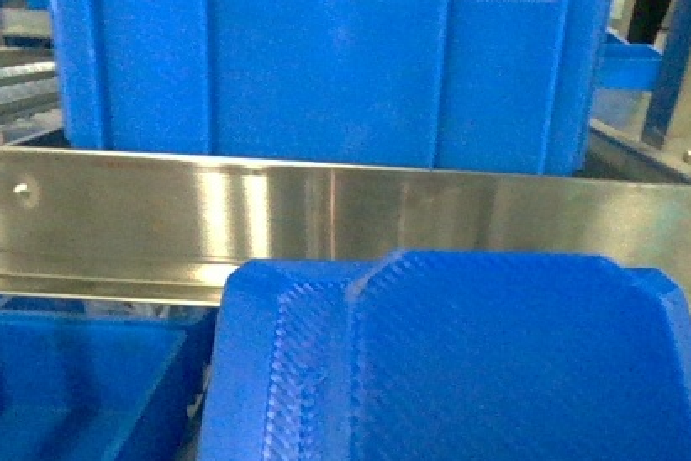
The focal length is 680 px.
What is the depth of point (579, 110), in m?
0.40
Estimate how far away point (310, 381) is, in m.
0.07
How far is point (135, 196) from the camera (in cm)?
41.1
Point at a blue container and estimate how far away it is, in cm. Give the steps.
Location: (395, 21)
Endpoints: (54, 26), (602, 26)
Span in pixels = 602 - 54 = 548 px
Real span: about 31.4 cm
Distance = focal length * real span / span in pixels = 680 * 31.4 / 548 = 39.0 cm
